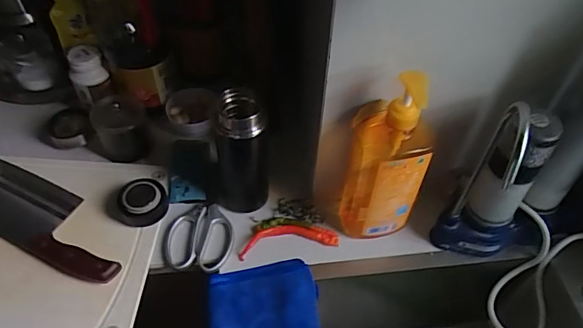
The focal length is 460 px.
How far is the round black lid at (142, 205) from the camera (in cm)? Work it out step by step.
Edges: (116, 202), (168, 202)
Physical size: about 7.3 cm
Size in pixels = 168 - 116 = 52 px
Depth = focal length * physical size / size in pixels = 460 * 7.3 / 52 = 64.6 cm
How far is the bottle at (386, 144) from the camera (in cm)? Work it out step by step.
Edges: (403, 71), (375, 237)
Physical size: about 21.4 cm
Size in pixels = sqrt((403 - 375)^2 + (237 - 71)^2) = 168 px
Depth = focal length * physical size / size in pixels = 460 * 21.4 / 168 = 58.6 cm
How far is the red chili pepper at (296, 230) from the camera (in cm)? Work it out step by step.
Edges: (238, 255), (339, 239)
Physical size: about 14.4 cm
Size in pixels = sqrt((339 - 238)^2 + (255 - 239)^2) = 102 px
Depth = focal length * physical size / size in pixels = 460 * 14.4 / 102 = 64.9 cm
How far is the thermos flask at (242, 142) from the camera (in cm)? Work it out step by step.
Edges: (239, 87), (243, 212)
Physical size: about 17.0 cm
Size in pixels = sqrt((243 - 239)^2 + (212 - 87)^2) = 125 px
Depth = focal length * physical size / size in pixels = 460 * 17.0 / 125 = 62.6 cm
